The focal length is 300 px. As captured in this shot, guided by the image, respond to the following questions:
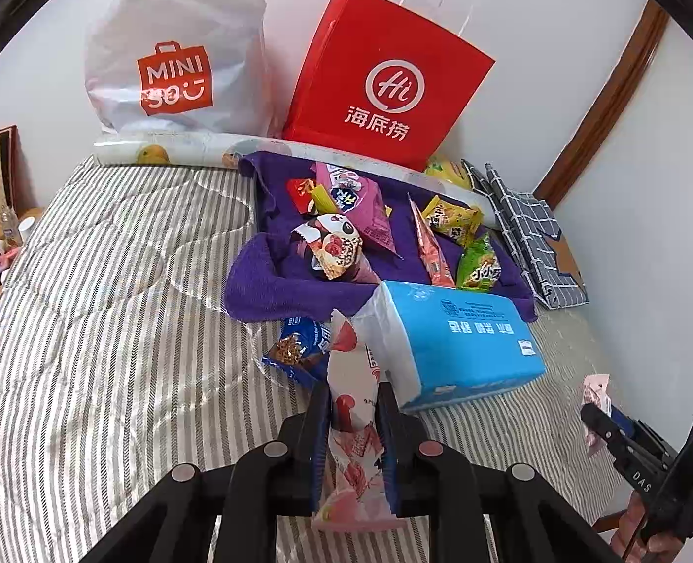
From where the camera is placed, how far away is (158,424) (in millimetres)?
141

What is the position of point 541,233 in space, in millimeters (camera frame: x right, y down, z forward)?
(427, -117, 563)

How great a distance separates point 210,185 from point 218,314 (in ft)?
0.59

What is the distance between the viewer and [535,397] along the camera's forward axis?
0.899 feet

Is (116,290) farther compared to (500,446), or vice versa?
(500,446)

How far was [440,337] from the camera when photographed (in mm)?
190

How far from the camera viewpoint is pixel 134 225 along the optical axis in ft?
0.77

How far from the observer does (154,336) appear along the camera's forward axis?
0.579 ft

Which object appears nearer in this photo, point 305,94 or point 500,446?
point 500,446

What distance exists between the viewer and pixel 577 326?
45.0 centimetres

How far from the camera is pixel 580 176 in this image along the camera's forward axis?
605 millimetres

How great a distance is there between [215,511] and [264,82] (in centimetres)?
42.2

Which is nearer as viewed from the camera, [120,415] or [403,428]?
[403,428]

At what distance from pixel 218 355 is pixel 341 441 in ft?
0.39

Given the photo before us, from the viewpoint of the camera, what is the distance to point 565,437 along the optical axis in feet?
0.82

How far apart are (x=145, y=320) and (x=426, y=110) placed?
0.43m

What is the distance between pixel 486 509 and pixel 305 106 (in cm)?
43.8

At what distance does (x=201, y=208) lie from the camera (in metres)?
0.28

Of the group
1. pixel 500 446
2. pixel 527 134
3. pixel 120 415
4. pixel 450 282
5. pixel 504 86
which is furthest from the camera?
pixel 527 134

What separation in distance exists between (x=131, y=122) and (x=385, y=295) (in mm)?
363

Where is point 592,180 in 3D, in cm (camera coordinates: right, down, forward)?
(64.1, -29.0, 57.2)

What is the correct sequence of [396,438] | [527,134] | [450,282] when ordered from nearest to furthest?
1. [396,438]
2. [450,282]
3. [527,134]

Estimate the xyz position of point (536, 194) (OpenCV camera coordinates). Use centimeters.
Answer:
(53.0, -26.0, 71.2)
